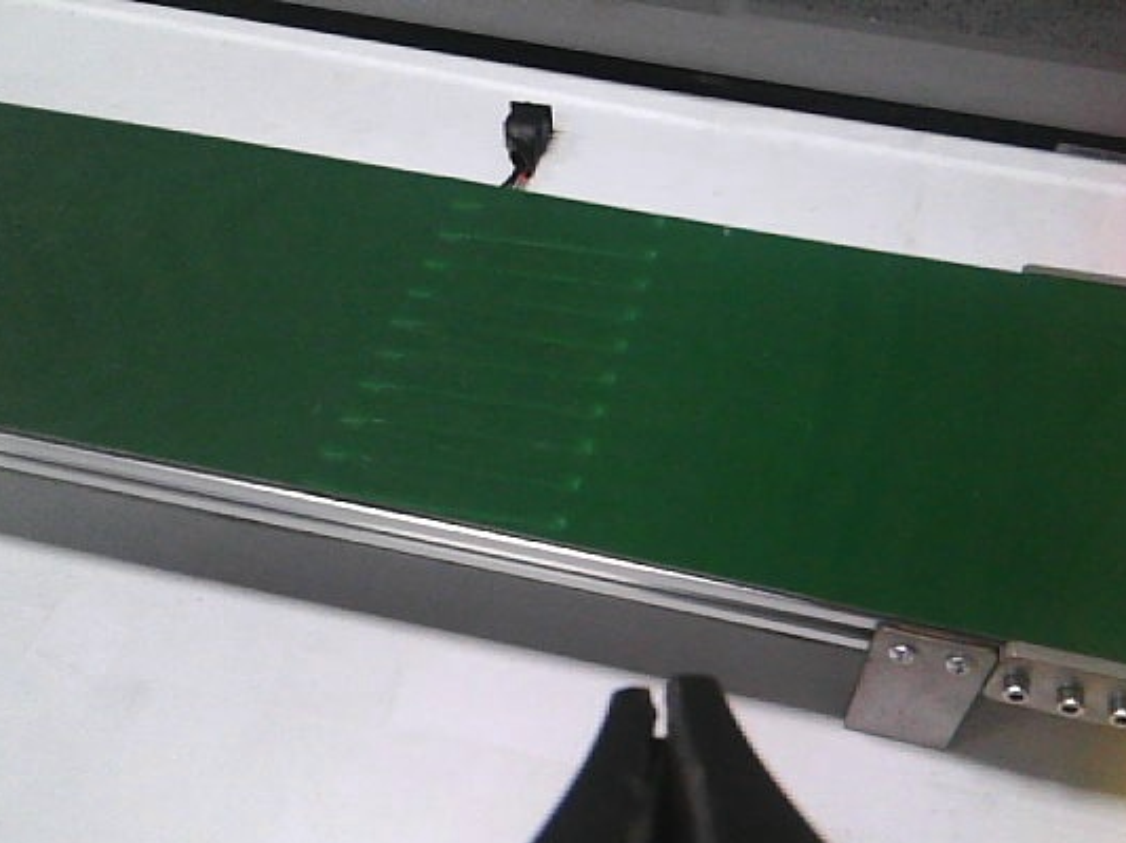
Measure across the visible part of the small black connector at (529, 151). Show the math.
True span ≈ 3.8 cm
Edges: (529, 104), (529, 178)
Span in pixels = 178 - 104 = 74 px
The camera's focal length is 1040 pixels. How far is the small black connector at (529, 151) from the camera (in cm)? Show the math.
Distance from the camera = focal length · true span / span in pixels = 1040 · 3.8 / 74 = 53.4 cm
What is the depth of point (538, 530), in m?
0.305
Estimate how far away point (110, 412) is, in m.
0.330
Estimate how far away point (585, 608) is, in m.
0.323
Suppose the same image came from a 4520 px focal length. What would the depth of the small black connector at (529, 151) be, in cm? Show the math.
Distance from the camera = focal length · true span / span in pixels = 4520 · 3.8 / 74 = 232.1 cm
